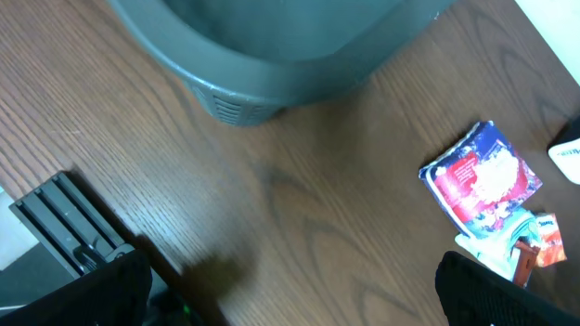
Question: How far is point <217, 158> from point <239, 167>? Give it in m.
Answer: 0.031 meters

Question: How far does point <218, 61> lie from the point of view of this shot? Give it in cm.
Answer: 11.9 centimeters

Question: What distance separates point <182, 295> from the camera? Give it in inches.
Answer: 14.3 inches

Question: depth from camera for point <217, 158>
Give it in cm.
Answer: 39.2 centimeters

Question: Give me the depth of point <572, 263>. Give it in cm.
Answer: 49.6 centimeters

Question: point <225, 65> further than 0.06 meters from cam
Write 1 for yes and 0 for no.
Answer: 1

